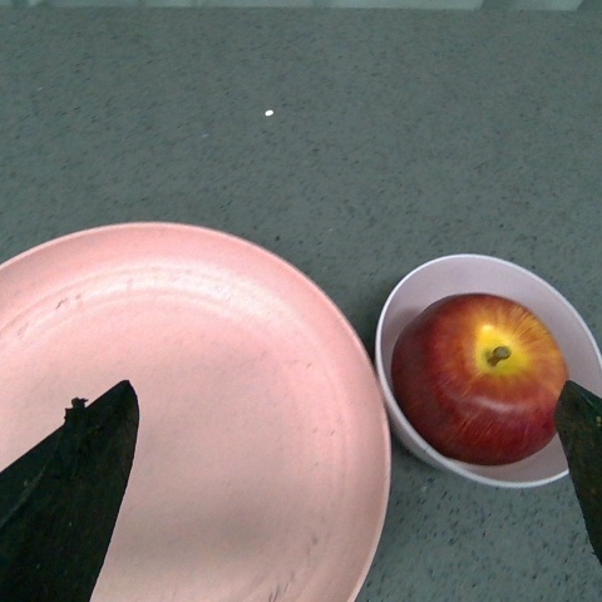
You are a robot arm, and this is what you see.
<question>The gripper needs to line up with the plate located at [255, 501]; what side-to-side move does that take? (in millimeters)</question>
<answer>Roughly 29 millimetres to the left.</answer>
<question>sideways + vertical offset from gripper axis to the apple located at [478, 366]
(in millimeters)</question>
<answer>It's 69 millimetres to the right and 62 millimetres down in the gripper's frame.</answer>
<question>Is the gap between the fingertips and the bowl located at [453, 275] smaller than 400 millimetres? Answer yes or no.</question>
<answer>yes</answer>
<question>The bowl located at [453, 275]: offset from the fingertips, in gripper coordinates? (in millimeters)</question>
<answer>The hand-frame displacement from the fingertips to the bowl located at [453, 275] is 76 millimetres to the right, 54 millimetres down and 167 millimetres forward.</answer>
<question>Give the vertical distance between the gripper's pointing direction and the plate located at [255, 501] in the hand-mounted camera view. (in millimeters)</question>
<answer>Offset is 129 millimetres down.</answer>
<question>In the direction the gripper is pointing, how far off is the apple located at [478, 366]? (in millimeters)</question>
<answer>Still 95 millimetres.</answer>
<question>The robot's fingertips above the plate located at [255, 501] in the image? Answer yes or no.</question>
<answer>Yes.</answer>
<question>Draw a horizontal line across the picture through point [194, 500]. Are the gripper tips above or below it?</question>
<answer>The gripper tips appear above point [194, 500] in the picture.</answer>
